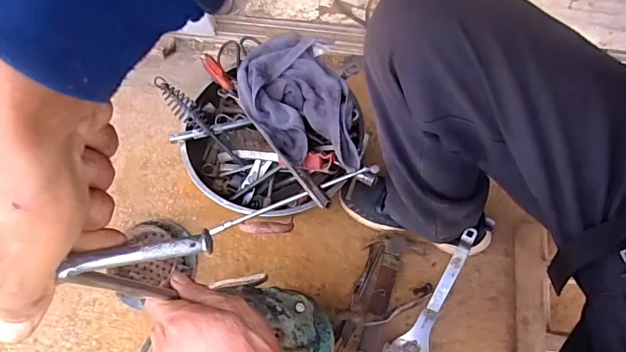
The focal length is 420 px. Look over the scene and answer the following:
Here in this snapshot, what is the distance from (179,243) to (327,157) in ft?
1.692

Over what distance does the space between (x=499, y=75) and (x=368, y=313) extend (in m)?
0.536

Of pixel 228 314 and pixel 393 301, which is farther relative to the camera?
pixel 393 301

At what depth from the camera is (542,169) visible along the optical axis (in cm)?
41.2

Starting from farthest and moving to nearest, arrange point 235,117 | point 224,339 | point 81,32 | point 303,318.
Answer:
1. point 235,117
2. point 303,318
3. point 224,339
4. point 81,32

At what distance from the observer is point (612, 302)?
39.4cm

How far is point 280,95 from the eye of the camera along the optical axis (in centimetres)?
76.0

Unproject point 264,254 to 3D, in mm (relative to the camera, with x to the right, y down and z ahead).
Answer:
(-99, 159, 846)

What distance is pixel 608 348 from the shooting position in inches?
14.94

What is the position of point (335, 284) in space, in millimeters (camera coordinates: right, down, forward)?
(44, 217, 829)

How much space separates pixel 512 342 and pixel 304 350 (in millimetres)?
533

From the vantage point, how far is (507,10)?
0.370 metres

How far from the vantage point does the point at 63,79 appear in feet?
0.397

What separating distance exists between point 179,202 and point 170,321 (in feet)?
1.975

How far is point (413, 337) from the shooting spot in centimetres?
75.7

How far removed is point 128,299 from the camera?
2.732 feet

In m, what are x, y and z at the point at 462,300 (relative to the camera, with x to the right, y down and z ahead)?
(0.285, 0.239, 0.797)

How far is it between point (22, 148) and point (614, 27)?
137.2 cm

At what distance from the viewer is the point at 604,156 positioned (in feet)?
1.338

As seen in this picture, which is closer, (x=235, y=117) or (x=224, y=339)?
(x=224, y=339)

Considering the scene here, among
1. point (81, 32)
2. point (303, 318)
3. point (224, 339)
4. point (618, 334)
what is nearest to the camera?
point (81, 32)

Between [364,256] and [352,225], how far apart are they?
0.068 meters
